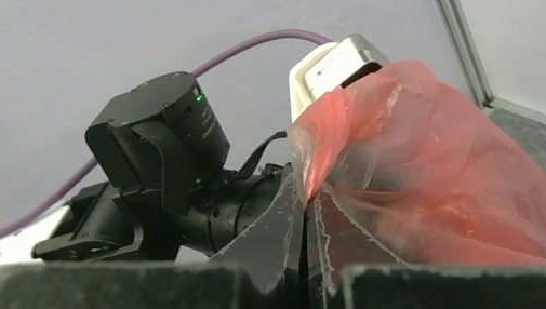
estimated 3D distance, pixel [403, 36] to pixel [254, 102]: 30.1 cm
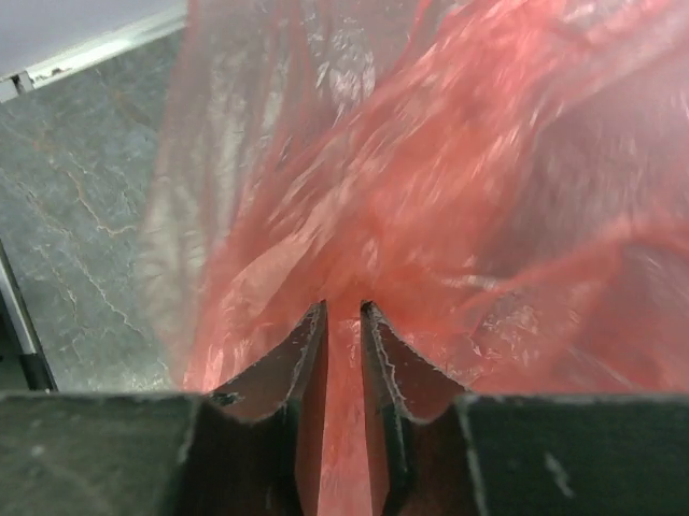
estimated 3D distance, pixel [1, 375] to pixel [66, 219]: 16.0 cm
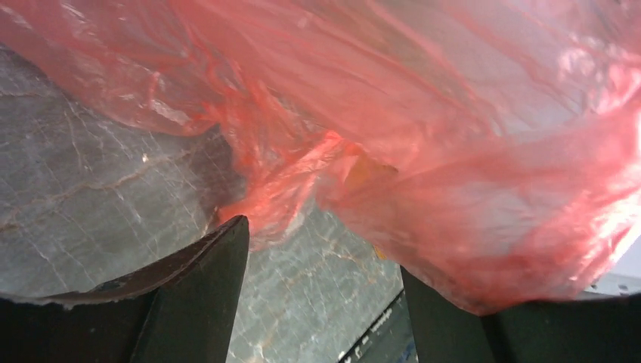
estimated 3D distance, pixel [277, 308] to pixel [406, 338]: 21.7 cm
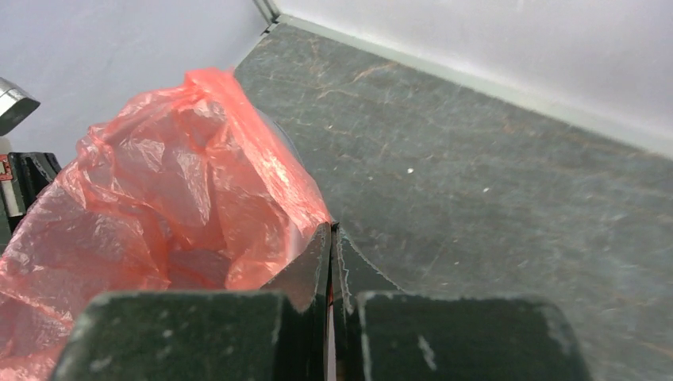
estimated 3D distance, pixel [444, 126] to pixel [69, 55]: 63.1 cm
